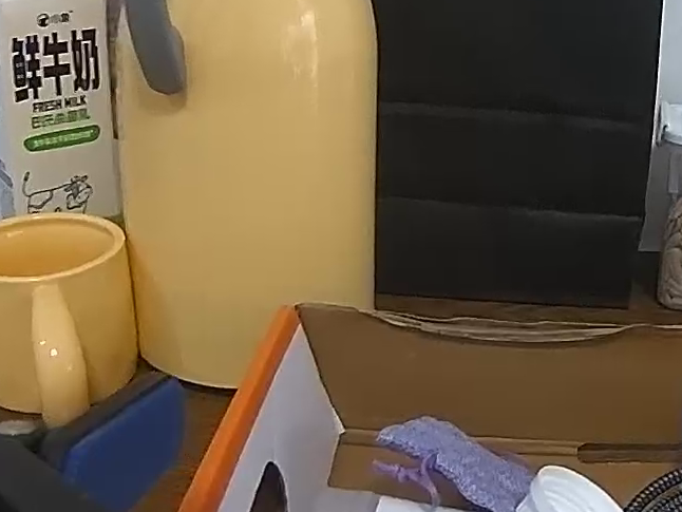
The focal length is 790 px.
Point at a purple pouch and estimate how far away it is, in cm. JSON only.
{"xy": [454, 457], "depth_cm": 25.6}
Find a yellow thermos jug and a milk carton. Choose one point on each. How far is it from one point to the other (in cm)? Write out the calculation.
Yellow thermos jug: at (248, 156), depth ≈ 36.3 cm
Milk carton: at (53, 82), depth ≈ 44.1 cm
Offset across the image ≈ 15.5 cm
Depth offset = 44.1 − 36.3 = 7.8 cm
Straight-line distance = √(offset across the image² + depth offset²) = √(15.5² + 7.8²) = 17.4 cm
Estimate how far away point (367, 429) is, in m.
0.350
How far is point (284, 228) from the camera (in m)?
0.379
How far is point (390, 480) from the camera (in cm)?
27.3
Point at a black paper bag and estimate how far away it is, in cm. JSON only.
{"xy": [507, 51], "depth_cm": 48.7}
